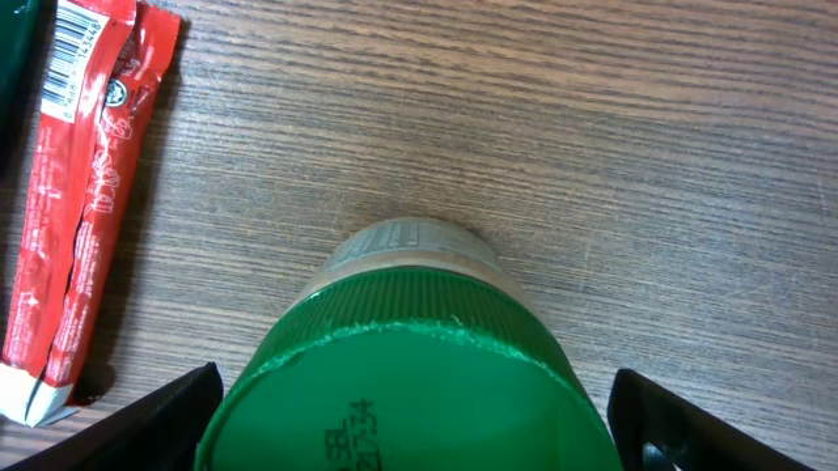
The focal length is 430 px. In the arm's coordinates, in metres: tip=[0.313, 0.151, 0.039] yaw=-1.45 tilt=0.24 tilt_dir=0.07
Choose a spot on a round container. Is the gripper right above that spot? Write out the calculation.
Round container: at (409, 377)
Where the gripper would land: (413, 308)
Error right in the image ≈ -0.001 m
Error up in the image ≈ 0.022 m, after correcting for the viewing angle (in raw pixels, the point is below the landing spot)
Image right, in the arm's axes = (cos(yaw), sin(yaw)) = (cos(-1.45), sin(-1.45)) = (0.121, -0.993)
Image up, in the arm's axes = (-sin(yaw), cos(yaw)) = (0.993, 0.121)
Move = error right × image right + error up × image up = -0.001 × (0.121, -0.993) + 0.022 × (0.993, 0.121) = (0.022, 0.004) m
New position = tip + move = (0.313, 0.151) + (0.022, 0.004) = (0.335, 0.155) m
Distance to move = √(0.022² + 0.004²) = 0.022 m
Lined up (within 0.02 m)? 0.022 ≥ 0.02, so no
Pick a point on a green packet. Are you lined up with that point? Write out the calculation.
Green packet: at (21, 20)
Where the gripper would land: (413, 308)
Error right in the image ≈ -0.112 m
Error up in the image ≈ 0.088 m
Image right, in the arm's axes = (cos(yaw), sin(yaw)) = (cos(-1.45), sin(-1.45)) = (0.121, -0.993)
Image up, in the arm's axes = (-sin(yaw), cos(yaw)) = (0.993, 0.121)
Move = error right × image right + error up × image up = -0.112 × (0.121, -0.993) + 0.088 × (0.993, 0.121) = (0.074, 0.122) m
New position = tip + move = (0.313, 0.151) + (0.074, 0.122) = (0.387, 0.273) m
Distance to move = √(0.074² + 0.122²) = 0.143 m
Lined up (within 0.02 m)? 0.143 ≥ 0.02, so no
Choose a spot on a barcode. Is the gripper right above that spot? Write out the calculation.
Barcode: at (80, 24)
Where the gripper would land: (413, 308)
Error right in the image ≈ -0.096 m
Error up in the image ≈ 0.088 m
Image right, in the arm's axes = (cos(yaw), sin(yaw)) = (cos(-1.45), sin(-1.45)) = (0.121, -0.993)
Image up, in the arm's axes = (-sin(yaw), cos(yaw)) = (0.993, 0.121)
Move = error right × image right + error up × image up = -0.096 × (0.121, -0.993) + 0.088 × (0.993, 0.121) = (0.076, 0.106) m
New position = tip + move = (0.313, 0.151) + (0.076, 0.106) = (0.389, 0.257) m
Distance to move = √(0.076² + 0.106²) = 0.130 m
Lined up (within 0.02 m)? 0.130 ≥ 0.02, so no
